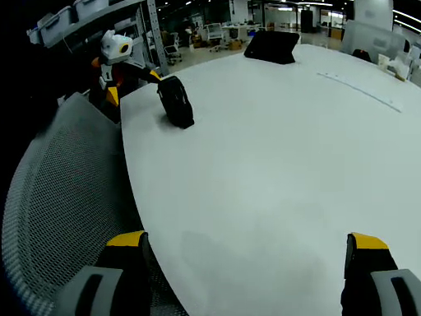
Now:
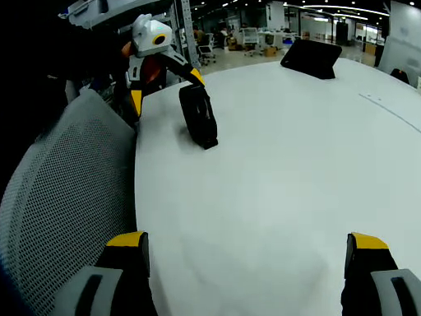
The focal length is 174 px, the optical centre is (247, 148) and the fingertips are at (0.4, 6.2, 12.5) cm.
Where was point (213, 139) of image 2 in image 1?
[190, 119]
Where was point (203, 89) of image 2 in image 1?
[178, 80]
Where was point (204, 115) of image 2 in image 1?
[181, 101]
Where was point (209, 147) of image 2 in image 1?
[187, 127]
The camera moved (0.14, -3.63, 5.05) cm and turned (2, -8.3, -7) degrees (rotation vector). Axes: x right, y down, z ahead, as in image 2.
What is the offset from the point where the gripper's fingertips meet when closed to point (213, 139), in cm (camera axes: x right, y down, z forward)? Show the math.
In image 1: (190, 119)
Lens distortion: small
Corrected for the turn = (190, 119) rotated by (-2, 8.3, 7) degrees = (220, 121)
Shift in y = 121 - 139 = -18 px
Pixels from centre = 121 - 148 = -27 px
Depth = (focal length · move down - pixels from centre · move ahead) / shift = (174 · (-3.63) - (-27) · 5.05) / (-18) = (-631.62 - (-136.35)) / (-18) = -495.27 / (-18) = 27.5 cm
Right of the camera = (x - centre x) · depth / focal length = (213 - 247) · 27.5 / 174 = -5.4 cm
Down from the camera = (y - centre y) · depth / focal length = (139 - 148) · 27.5 / 174 = -1.4 cm
Offset = (right, down, depth) - fingertips = (-5.4, -1.4, 27.5) - (0.4, 6.2, 12.5) = (-5.8, -7.6, 15.0) cm
Between the fingers? no
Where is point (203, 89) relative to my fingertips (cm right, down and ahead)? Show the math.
In image 1: (178, 80)
Lens distortion: too large to triangulate
Depth ≈ 26.2 cm
Right of the camera ≈ -7.1 cm
Down from the camera ≈ -9.5 cm
Offset = (right, down, depth) - fingertips = (-7.1, -9.5, 26.2) - (0.4, 6.2, 12.5) = (-7.5, -15.7, 13.7) cm
Between the fingers? no
